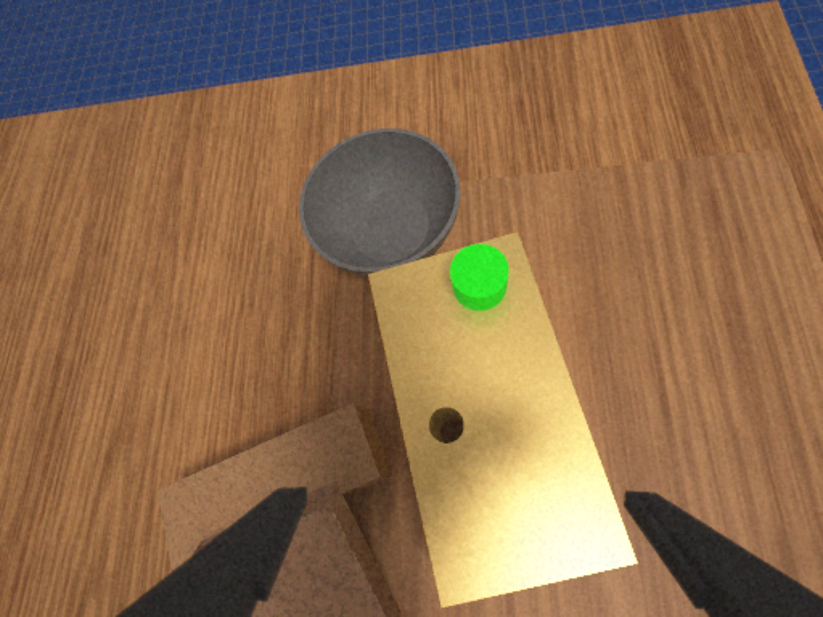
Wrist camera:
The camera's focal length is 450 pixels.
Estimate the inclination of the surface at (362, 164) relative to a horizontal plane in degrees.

63 degrees

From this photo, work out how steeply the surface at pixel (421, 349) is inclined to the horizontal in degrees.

0 degrees

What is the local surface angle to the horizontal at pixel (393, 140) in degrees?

77 degrees

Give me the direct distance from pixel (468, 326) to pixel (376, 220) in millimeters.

141 mm

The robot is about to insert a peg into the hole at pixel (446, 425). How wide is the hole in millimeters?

18 mm

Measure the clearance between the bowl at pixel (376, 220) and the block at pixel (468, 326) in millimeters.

8 mm

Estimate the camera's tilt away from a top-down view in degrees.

21 degrees

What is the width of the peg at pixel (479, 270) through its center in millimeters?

30 mm

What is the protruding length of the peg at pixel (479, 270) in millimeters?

21 mm

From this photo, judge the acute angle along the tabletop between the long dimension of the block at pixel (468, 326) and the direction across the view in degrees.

77 degrees

